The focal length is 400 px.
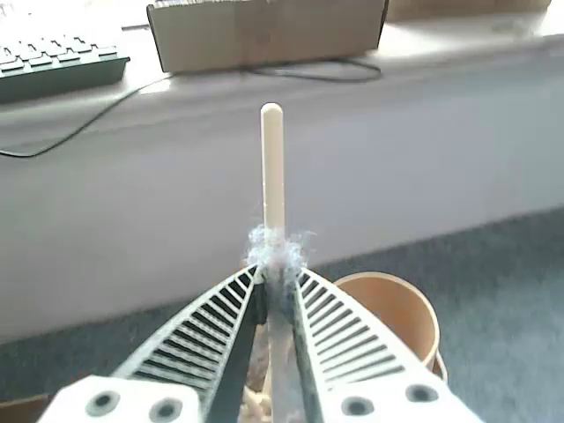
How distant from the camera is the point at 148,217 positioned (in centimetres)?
41.9

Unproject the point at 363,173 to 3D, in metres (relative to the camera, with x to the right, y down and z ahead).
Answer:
(0.094, -0.044, 0.458)

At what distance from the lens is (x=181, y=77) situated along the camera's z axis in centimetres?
31.7

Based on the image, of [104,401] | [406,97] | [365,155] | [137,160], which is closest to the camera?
[104,401]

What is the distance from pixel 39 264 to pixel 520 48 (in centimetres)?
52.6

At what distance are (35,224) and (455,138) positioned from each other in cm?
45.7

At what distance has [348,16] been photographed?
31.2 centimetres

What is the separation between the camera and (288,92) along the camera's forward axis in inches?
13.65

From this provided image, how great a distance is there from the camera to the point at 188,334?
0.10 meters

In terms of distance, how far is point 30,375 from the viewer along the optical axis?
0.43 meters

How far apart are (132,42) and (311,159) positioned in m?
0.21

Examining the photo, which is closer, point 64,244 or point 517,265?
point 64,244

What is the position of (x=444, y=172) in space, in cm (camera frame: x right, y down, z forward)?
(20.0, -4.8, 49.1)

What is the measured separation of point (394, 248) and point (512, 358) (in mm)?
187

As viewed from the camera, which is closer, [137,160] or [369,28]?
[369,28]

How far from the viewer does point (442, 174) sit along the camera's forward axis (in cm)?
49.3

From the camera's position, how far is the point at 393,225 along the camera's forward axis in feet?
1.73
